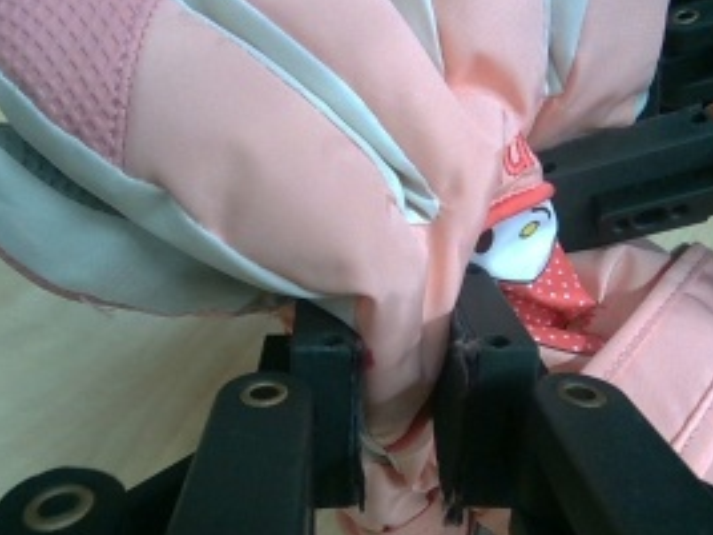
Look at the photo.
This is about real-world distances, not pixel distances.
How far is the spot at (637, 184) to the spot at (544, 523)? Round it. Answer in a sentence. The spot at (637, 184) and the spot at (544, 523) are 6 centimeters apart.
Roughly how far is the spot at (373, 440) from the spot at (323, 243) in the actual scene? Round it. Answer in a sentence. The distance from the spot at (373, 440) to the spot at (323, 243) is 4 centimeters.
How much distance separates the camera from the spot at (429, 232)? Round it. Answer in a sentence. The distance between the camera and the spot at (429, 232) comes out to 9 centimeters.
Looking at this photo, is the spot at (437, 139) farther from the camera than the spot at (637, 184)? (yes/no) no
